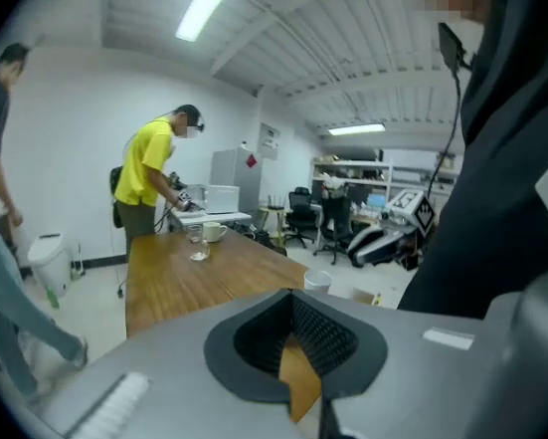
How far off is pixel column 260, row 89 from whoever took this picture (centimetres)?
217.7 centimetres
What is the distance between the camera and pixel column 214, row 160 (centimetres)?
197.9 centimetres
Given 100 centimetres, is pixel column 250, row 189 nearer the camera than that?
no
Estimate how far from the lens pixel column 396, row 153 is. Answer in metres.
3.358 metres
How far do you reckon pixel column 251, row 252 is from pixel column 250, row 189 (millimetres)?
1467 millimetres
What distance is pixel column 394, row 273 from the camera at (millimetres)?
1791 millimetres
